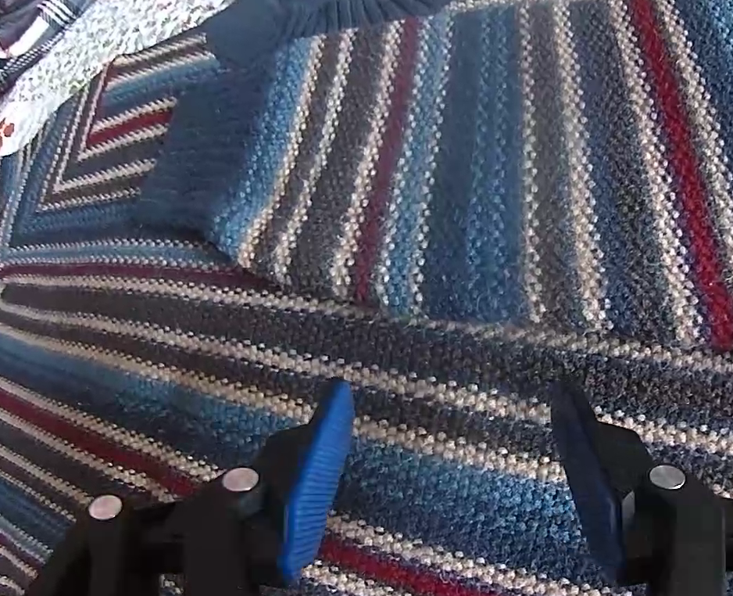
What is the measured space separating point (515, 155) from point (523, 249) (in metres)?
0.04

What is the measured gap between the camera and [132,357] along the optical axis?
22.6 cm

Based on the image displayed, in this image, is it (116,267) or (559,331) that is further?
(116,267)

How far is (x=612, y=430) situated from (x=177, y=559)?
87 mm

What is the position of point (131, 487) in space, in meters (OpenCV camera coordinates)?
(-0.122, 0.096, 0.209)

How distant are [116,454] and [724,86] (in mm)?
319

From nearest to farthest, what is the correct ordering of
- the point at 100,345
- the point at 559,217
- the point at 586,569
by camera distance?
the point at 586,569 → the point at 559,217 → the point at 100,345

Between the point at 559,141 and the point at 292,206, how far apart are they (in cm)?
11.3

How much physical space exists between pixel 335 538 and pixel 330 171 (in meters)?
0.15

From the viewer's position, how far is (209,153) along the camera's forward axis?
23.5 cm

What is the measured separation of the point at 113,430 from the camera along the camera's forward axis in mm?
221

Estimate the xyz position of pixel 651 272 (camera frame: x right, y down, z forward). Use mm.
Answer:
(88, -7, 130)

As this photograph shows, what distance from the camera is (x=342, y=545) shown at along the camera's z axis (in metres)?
0.16

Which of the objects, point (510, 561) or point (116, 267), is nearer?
point (510, 561)

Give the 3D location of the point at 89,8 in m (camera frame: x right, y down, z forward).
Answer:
(-0.407, -0.378, 0.493)

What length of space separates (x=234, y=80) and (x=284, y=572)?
0.817ft

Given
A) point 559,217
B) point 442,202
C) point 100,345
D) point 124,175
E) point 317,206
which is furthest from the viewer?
point 124,175

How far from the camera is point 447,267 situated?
16.0 centimetres

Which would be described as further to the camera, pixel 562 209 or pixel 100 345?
pixel 100 345

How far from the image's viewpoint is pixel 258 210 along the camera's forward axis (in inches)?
8.27

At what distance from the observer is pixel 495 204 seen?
0.16 m

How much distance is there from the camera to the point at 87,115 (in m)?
0.33

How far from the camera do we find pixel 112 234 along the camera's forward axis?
262mm
